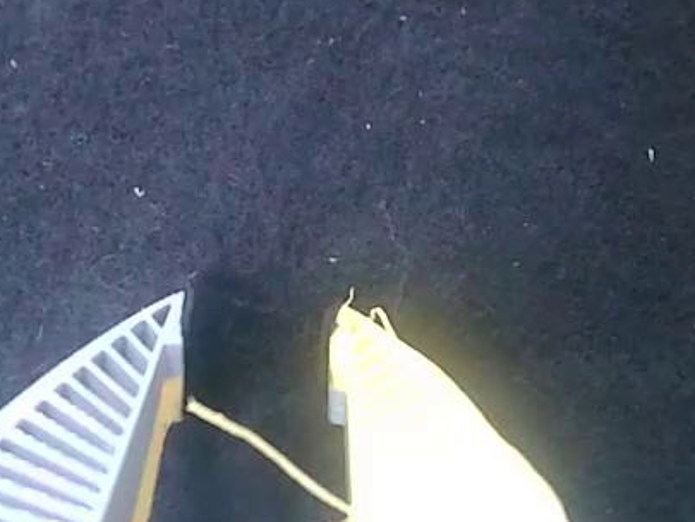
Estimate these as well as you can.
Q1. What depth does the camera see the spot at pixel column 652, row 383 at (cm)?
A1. Approximately 14.3 cm.

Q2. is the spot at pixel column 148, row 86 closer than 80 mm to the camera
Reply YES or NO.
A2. NO

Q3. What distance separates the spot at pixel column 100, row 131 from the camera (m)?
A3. About 0.131 m.

